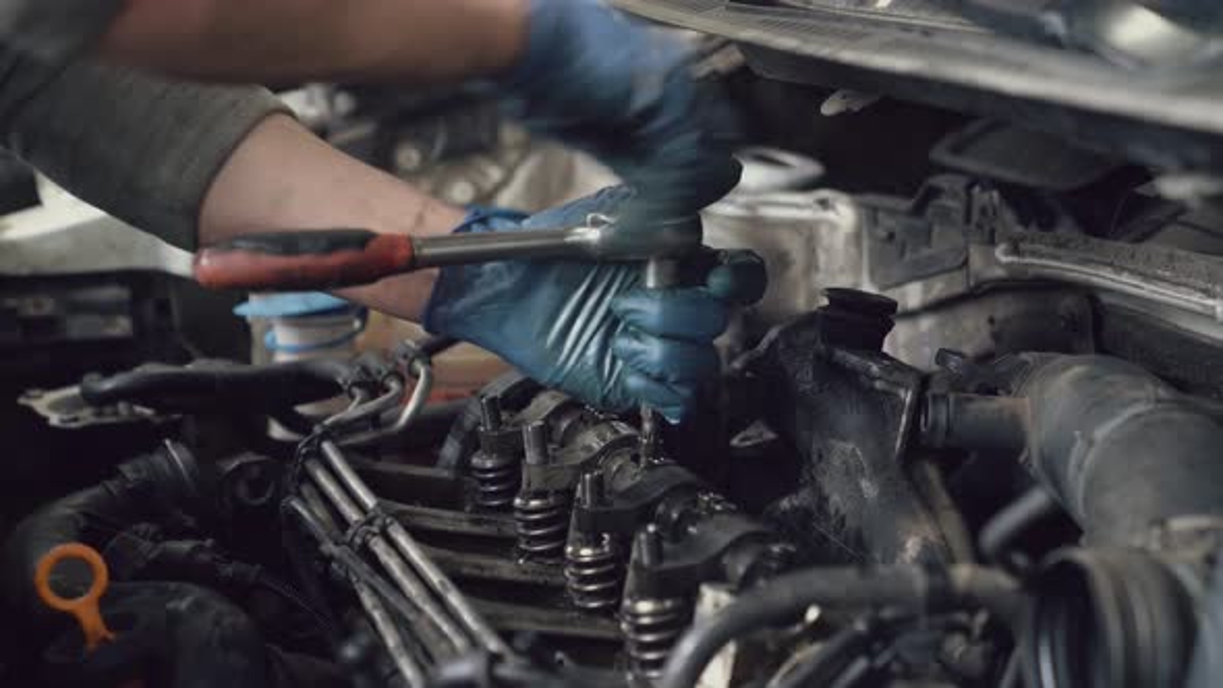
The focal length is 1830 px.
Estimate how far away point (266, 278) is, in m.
0.853
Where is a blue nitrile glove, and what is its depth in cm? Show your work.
Pixel: (595, 316)
Endpoints: (434, 291), (720, 332)
Size in the image = √((720 − 434)² + (332 − 291)²) = 289 px
True size ≈ 15.5 cm
Depth = focal length × true size / size in the image = 1830 × 15.5 / 289 = 98.1 cm
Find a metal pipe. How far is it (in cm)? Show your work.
Pixel: (417, 556)
Endpoints: (320, 444), (500, 653)
Size in the image = √((500 − 320)² + (653 − 444)²) = 276 px
True size ≈ 12.9 cm
Depth = focal length × true size / size in the image = 1830 × 12.9 / 276 = 85.5 cm
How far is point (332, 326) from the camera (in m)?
1.363
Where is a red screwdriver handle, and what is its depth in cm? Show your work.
Pixel: (303, 260)
Endpoints: (195, 268), (415, 251)
Size in the image = √((415 − 195)² + (268 − 251)²) = 221 px
True size ≈ 10.3 cm
Depth = focal length × true size / size in the image = 1830 × 10.3 / 221 = 85.3 cm
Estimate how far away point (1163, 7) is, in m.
0.819
